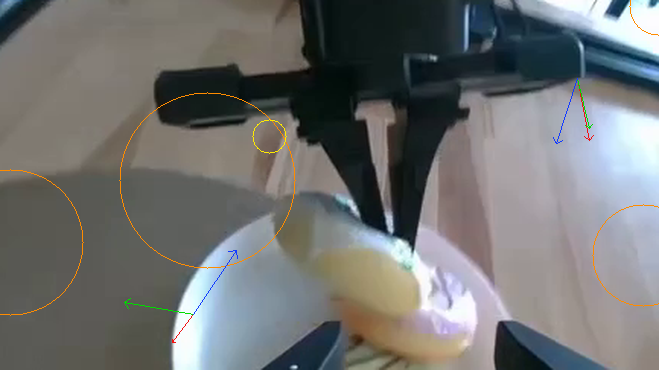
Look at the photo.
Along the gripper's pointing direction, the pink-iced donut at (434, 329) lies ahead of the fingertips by 11.6 cm.
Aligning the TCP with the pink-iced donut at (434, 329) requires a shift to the right.
